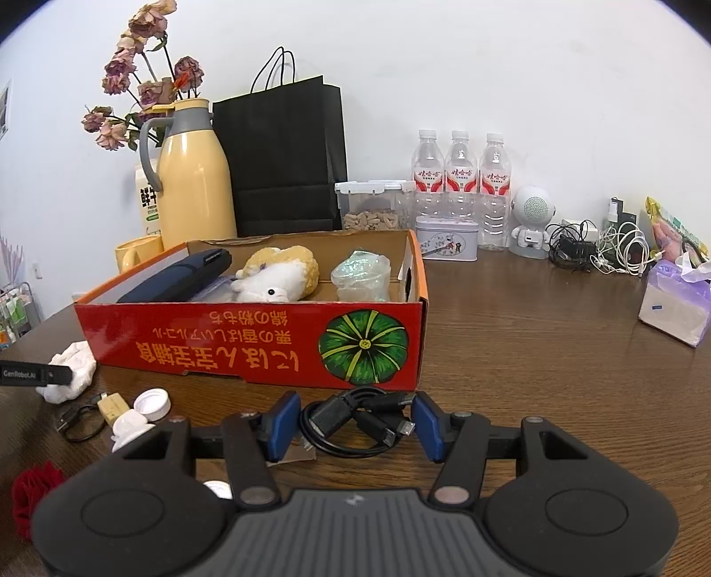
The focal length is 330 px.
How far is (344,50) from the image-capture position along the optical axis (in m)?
0.50

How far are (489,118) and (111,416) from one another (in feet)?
2.32

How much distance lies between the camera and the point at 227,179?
50.3 cm

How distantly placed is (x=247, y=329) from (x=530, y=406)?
20.5 cm

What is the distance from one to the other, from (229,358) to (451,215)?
47.7 centimetres

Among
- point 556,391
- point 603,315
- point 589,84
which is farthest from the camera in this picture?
point 589,84

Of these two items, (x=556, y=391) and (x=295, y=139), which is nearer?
(x=556, y=391)

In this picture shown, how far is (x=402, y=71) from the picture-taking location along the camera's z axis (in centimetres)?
50.4

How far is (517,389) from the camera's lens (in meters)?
0.22

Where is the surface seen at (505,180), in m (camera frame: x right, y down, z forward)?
(0.267, -0.250, 0.512)

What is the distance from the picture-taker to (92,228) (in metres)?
0.84

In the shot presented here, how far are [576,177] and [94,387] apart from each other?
0.82 m

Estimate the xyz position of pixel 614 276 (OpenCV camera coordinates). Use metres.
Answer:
(0.457, -0.077, 0.451)

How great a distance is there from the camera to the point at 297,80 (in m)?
0.55

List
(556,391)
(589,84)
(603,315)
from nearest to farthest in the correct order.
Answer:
1. (556,391)
2. (603,315)
3. (589,84)

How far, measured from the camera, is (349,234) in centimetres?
40.5

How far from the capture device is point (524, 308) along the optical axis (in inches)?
13.75

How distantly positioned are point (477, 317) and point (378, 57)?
54.7 cm

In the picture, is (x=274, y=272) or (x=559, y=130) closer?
(x=274, y=272)

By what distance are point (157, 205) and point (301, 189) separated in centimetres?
25.8

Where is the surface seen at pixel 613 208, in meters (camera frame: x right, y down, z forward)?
(0.515, -0.223, 0.484)

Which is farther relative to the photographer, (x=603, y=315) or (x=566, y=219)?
(x=566, y=219)

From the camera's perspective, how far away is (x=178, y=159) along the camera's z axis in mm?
428
